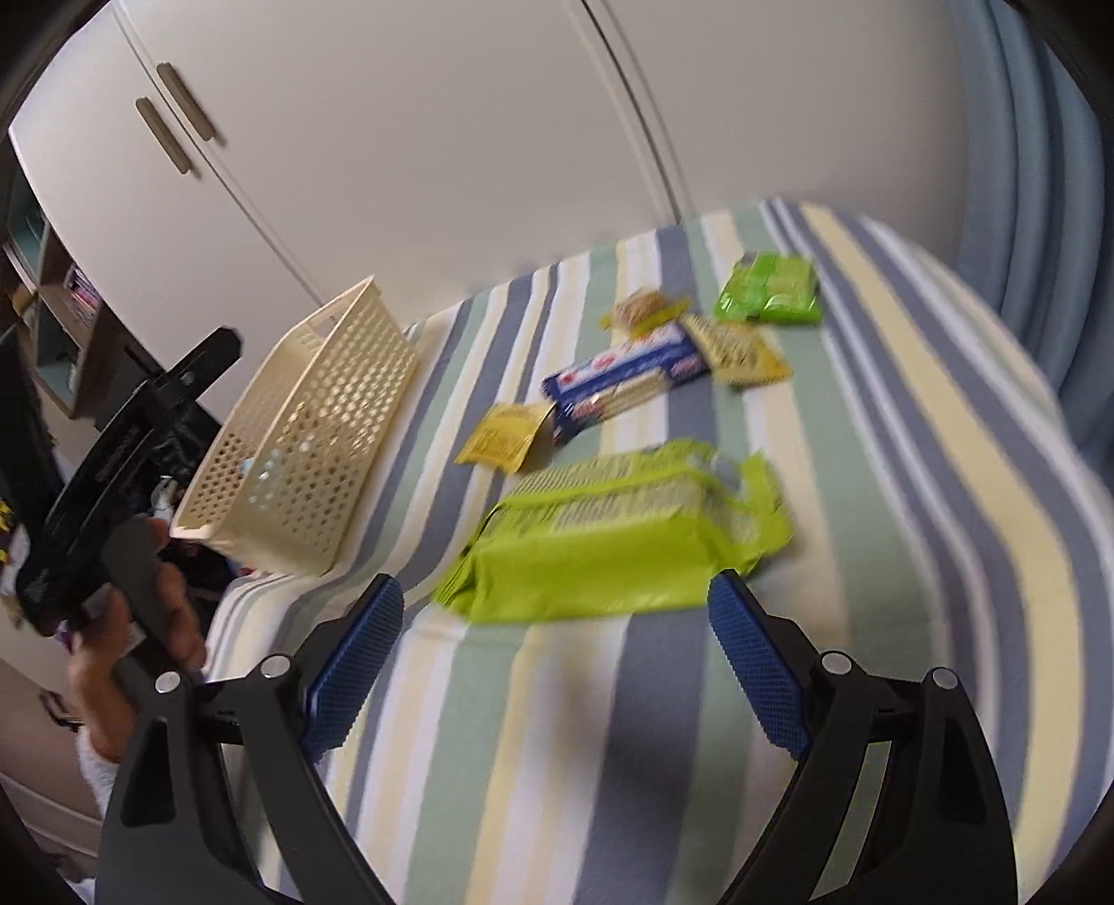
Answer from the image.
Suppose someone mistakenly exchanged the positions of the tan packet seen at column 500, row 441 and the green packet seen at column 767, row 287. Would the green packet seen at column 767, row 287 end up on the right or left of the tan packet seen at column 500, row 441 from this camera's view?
left
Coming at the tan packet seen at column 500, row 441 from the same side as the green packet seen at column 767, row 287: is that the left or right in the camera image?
right
